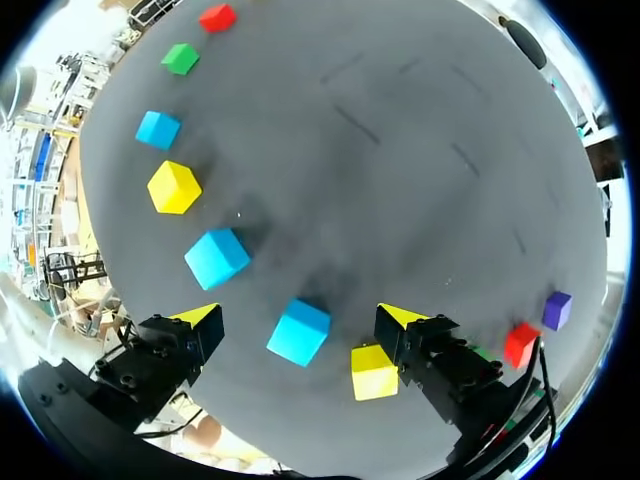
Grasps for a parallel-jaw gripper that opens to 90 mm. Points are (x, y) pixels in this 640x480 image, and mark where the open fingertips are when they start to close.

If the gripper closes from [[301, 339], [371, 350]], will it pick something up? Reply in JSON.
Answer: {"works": false, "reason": "finger_hits_object"}

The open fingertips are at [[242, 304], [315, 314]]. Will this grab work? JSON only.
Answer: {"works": false, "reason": "finger_hits_object"}

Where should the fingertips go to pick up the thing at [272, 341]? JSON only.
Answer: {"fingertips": [[270, 308], [334, 342]]}

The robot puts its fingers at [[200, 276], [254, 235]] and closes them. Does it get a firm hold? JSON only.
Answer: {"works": true}

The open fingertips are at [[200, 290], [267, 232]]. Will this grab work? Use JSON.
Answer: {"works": true}

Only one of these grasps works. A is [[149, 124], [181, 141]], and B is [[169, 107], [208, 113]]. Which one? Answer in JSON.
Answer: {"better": "A", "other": "slips"}

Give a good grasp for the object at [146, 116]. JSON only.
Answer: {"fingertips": [[148, 164], [179, 102]]}

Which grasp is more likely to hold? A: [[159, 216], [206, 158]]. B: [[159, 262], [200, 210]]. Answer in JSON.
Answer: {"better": "A", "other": "misses"}

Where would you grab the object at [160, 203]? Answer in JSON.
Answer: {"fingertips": [[158, 215], [208, 160]]}

